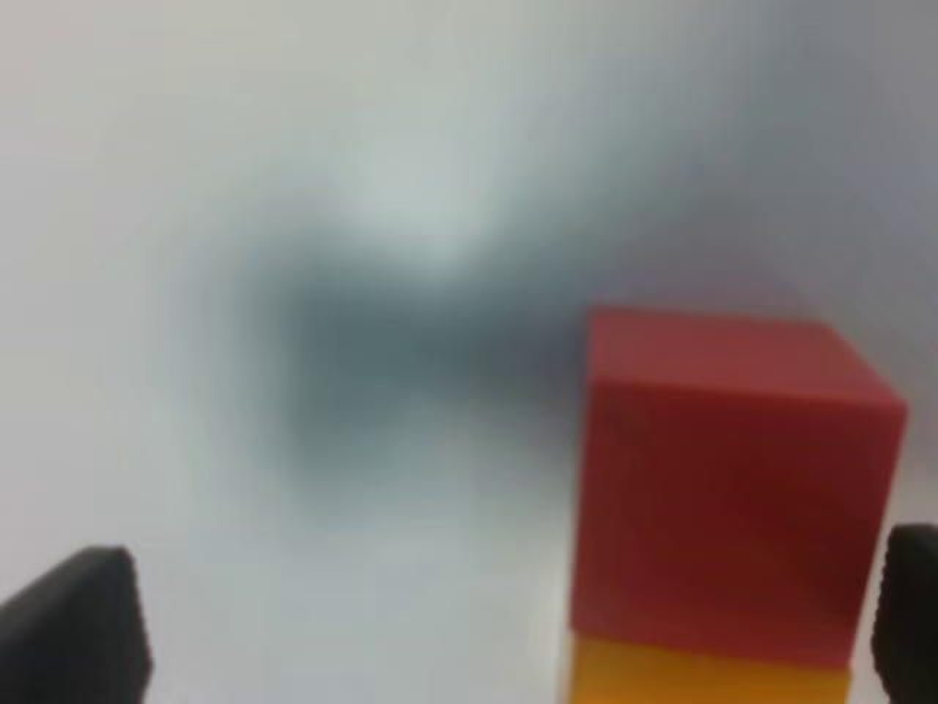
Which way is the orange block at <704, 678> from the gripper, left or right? right
